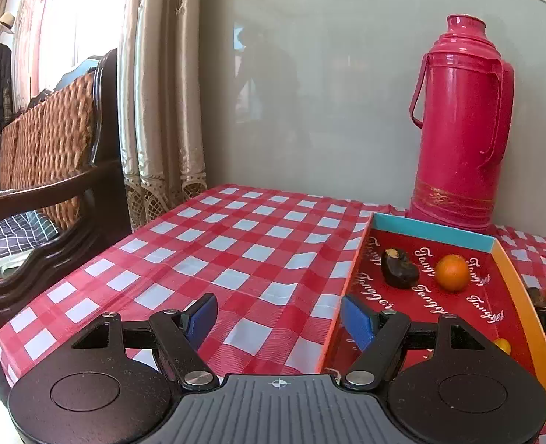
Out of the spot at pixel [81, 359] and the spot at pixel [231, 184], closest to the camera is the spot at pixel [81, 359].
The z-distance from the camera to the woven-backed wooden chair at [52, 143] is 26.2 in.
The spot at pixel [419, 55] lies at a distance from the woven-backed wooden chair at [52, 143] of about 40.9 in.
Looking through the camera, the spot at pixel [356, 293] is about 10.1 in away.
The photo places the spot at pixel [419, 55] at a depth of 15.2 in.
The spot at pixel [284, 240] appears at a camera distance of 14.3 in.
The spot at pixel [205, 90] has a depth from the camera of 23.2 in.
